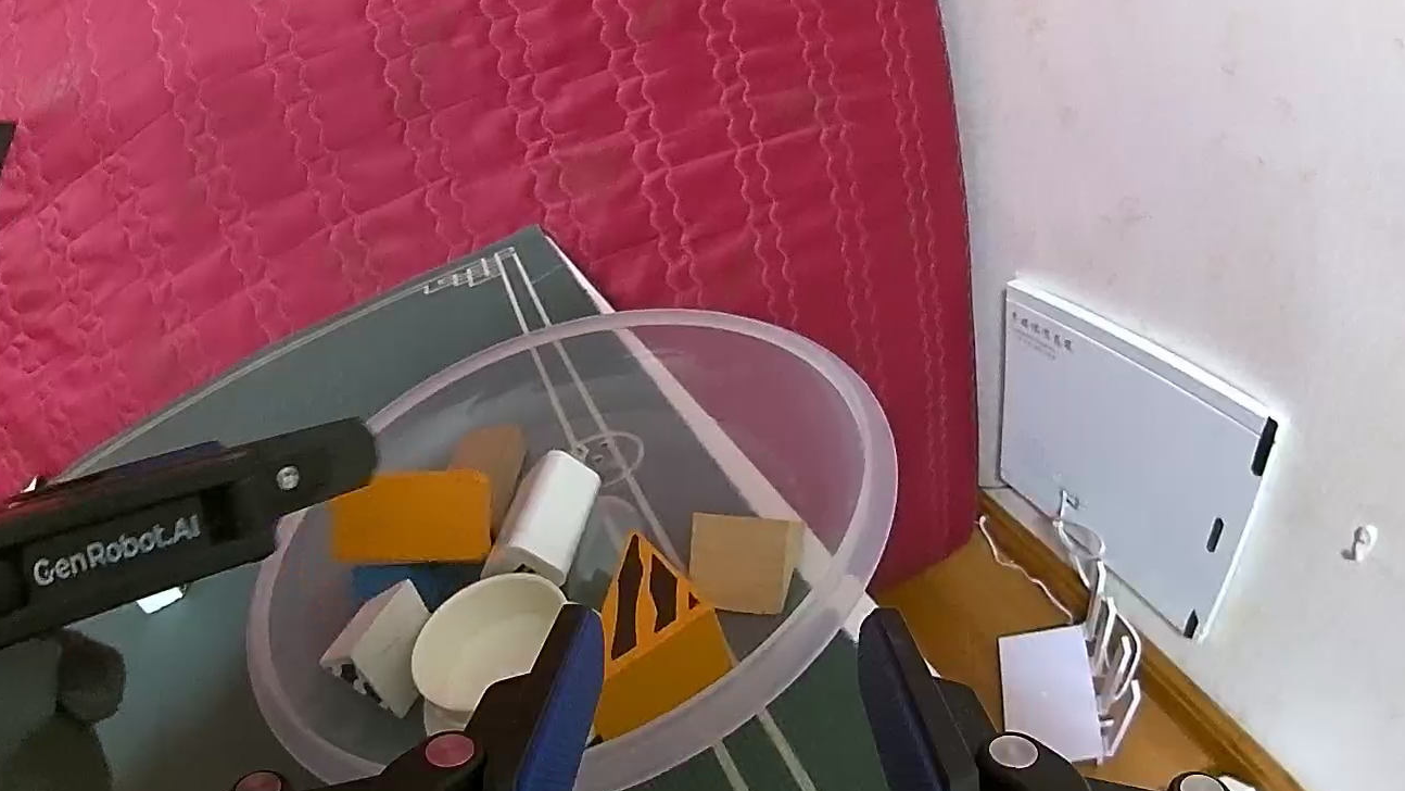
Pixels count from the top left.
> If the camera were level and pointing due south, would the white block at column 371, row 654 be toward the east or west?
East.
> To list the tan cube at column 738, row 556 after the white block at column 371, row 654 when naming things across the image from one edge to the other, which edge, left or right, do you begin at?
Left.
